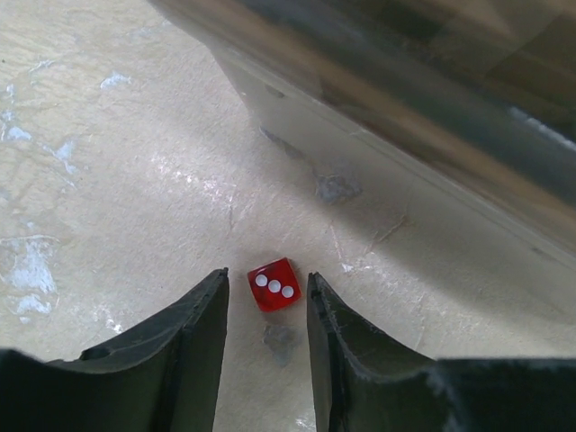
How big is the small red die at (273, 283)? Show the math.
Physical size ≈ 1.9 cm
Endpoints: (266, 264), (283, 307)
Size in the image = √((283 − 266)² + (307 − 264)²) = 46 px
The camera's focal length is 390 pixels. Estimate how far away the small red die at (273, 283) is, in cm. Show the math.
Depth = focal length × physical size ÷ size in the image = 390 × 1.9 ÷ 46 = 16.1 cm
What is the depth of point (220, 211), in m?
0.166
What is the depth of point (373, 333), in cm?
9.0
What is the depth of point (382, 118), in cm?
5.7
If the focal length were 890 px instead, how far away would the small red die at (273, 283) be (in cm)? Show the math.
Depth = focal length × physical size ÷ size in the image = 890 × 1.9 ÷ 46 = 36.8 cm
